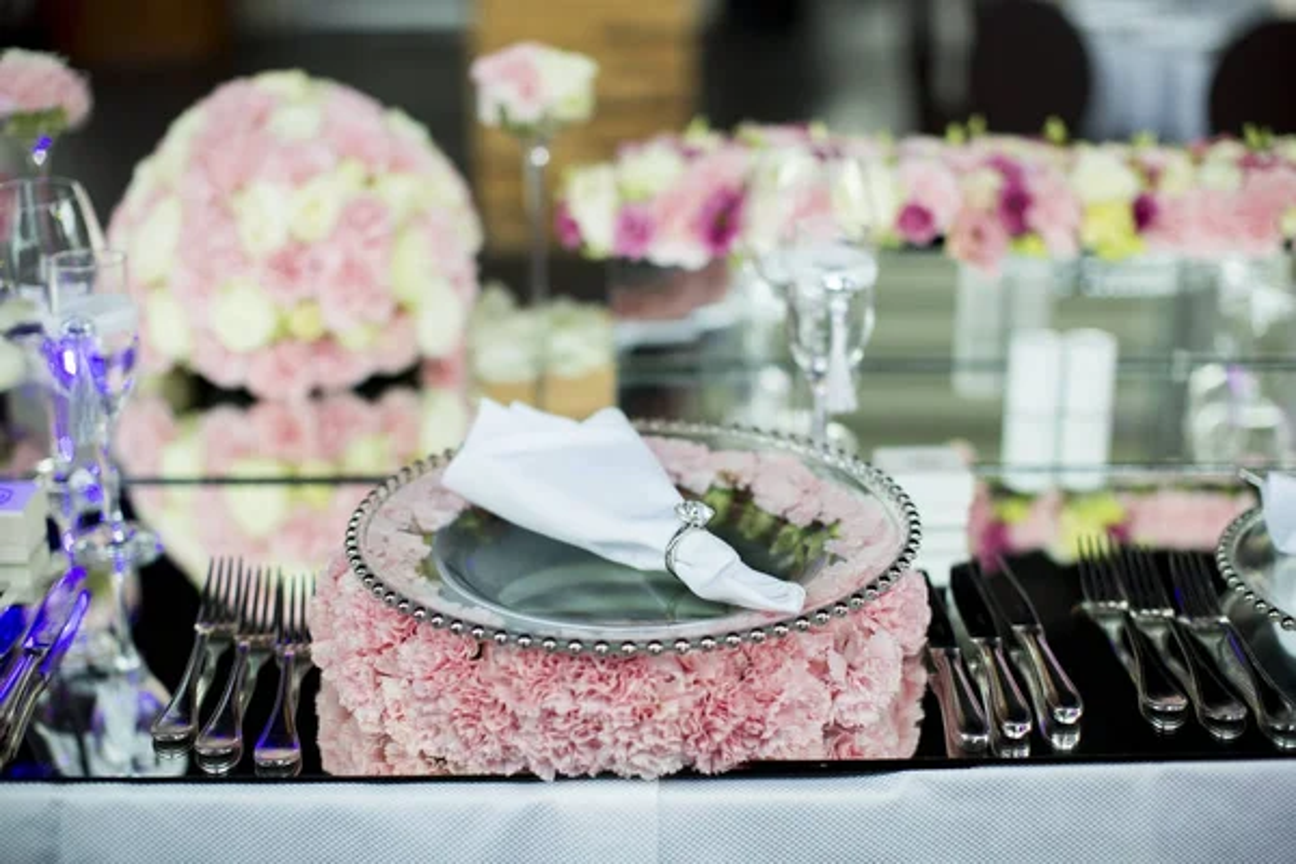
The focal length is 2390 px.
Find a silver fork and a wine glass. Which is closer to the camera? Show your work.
Silver fork: at (240, 677), depth ≈ 137.2 cm
Wine glass: at (111, 387), depth ≈ 153.3 cm
Depths: 137.2 < 153.3
Closer: silver fork
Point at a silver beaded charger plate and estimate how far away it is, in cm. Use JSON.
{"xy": [627, 599], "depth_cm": 138.4}
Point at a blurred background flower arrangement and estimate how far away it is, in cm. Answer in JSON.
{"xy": [299, 240], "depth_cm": 200.7}
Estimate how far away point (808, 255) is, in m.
1.660
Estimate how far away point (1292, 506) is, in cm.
147.3
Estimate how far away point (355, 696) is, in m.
1.325
